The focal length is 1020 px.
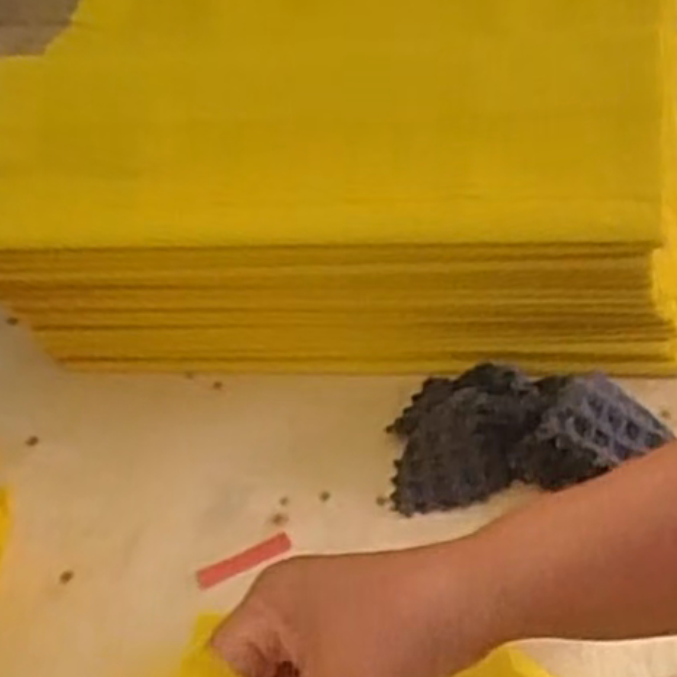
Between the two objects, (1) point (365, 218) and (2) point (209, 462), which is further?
(2) point (209, 462)

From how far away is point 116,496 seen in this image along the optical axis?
1.827 feet

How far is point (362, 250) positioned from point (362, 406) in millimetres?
105

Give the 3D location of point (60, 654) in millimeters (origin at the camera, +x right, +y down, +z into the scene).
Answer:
(-127, 147, 492)

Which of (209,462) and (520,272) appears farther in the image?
(209,462)

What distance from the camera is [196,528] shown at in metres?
0.529

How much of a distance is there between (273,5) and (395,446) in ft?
0.950

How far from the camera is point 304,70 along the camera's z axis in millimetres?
603

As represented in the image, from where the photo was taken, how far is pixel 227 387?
60.2 cm

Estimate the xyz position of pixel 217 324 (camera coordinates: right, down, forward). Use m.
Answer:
(-0.066, -0.007, 0.588)

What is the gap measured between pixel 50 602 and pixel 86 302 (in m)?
0.163

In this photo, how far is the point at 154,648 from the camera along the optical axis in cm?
48.2

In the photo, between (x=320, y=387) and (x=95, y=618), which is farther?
(x=320, y=387)

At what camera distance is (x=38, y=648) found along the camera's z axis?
49.6 centimetres

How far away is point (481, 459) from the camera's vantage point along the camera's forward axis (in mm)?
505

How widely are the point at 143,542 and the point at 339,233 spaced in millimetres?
187

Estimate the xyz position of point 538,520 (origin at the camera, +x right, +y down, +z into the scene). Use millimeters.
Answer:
(73, 67, 368)

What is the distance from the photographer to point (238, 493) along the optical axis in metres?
0.534

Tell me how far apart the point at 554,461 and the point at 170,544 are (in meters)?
0.197

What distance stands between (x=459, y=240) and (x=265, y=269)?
105 millimetres

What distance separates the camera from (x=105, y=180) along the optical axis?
55.3cm
